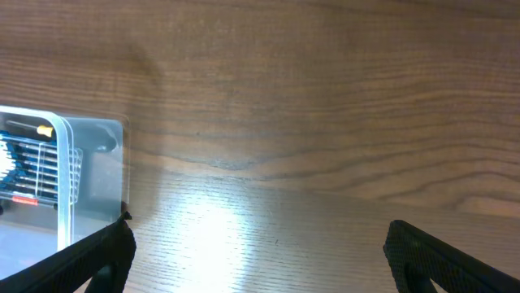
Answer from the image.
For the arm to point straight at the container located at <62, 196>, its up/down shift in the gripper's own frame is 6cm down.
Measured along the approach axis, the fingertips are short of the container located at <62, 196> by 11cm.
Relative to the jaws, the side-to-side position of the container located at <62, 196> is 17cm to the left.
